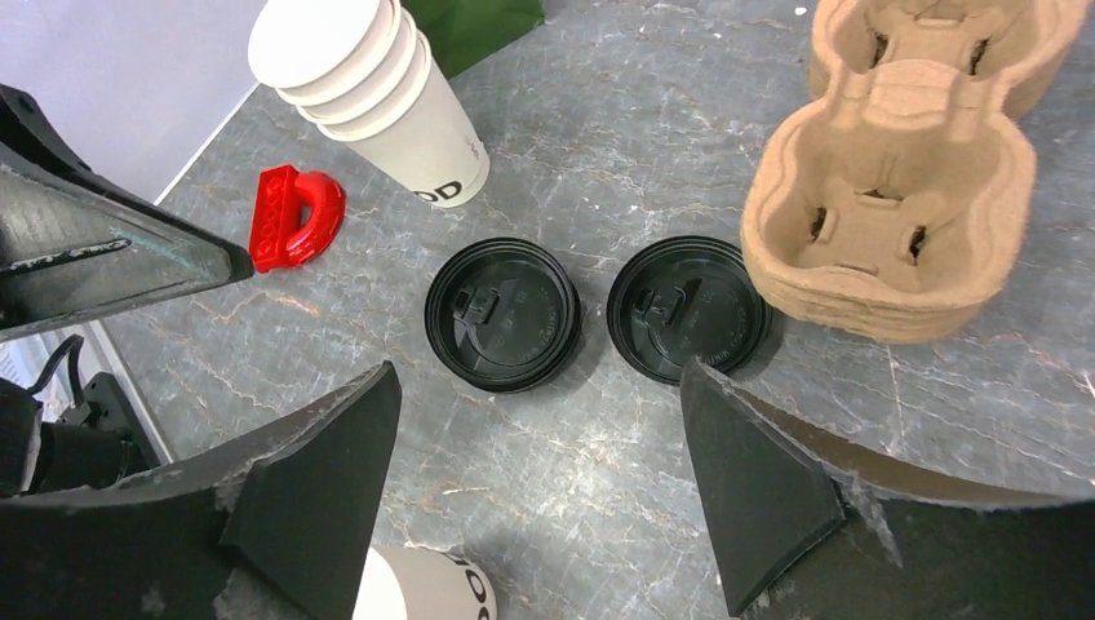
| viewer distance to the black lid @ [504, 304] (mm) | 350 |
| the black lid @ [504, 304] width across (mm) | 101 |
